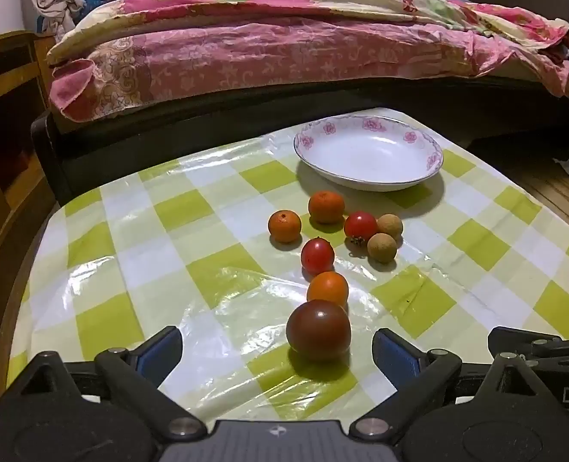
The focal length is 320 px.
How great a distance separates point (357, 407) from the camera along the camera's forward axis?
17.5cm

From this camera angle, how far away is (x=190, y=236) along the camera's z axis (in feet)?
1.001

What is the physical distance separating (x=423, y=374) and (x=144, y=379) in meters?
0.078

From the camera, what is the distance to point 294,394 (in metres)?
0.184

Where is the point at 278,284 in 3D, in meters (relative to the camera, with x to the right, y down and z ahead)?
(-0.005, 0.043, 0.258)

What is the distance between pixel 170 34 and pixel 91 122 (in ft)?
0.548

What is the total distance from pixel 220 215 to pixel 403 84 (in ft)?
1.412

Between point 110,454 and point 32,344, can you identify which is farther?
point 32,344

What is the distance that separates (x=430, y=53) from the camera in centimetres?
50.6

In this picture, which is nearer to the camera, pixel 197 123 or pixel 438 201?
pixel 438 201

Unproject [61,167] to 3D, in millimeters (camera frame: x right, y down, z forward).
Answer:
(-305, -94, 355)

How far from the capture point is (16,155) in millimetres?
879

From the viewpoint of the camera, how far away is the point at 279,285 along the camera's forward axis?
0.844 feet

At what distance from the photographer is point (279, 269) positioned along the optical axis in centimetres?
27.1

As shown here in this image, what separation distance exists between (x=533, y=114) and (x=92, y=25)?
118.7 centimetres

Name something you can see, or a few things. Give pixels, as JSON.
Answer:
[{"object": "empty plate", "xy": [369, 182]}]

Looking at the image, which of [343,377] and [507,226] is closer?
[343,377]

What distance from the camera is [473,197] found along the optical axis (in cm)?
33.6
